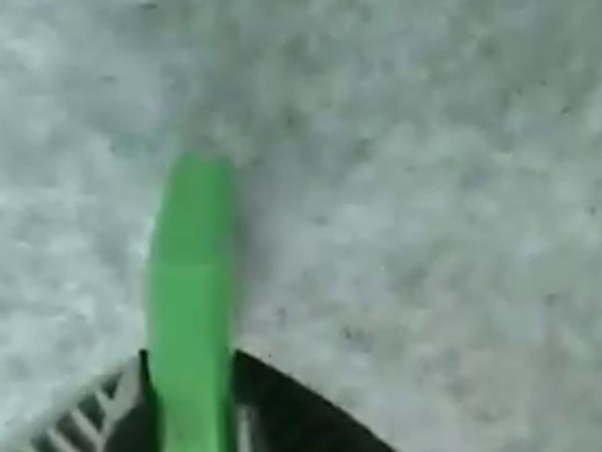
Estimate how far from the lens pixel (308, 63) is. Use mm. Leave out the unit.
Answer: 135
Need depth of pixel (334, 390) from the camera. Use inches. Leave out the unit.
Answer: 6.2
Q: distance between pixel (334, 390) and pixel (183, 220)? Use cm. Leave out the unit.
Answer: 4.9
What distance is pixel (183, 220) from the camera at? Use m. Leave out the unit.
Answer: 0.121
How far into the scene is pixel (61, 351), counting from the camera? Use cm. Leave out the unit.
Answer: 15.1
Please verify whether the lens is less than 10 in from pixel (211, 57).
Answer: Yes
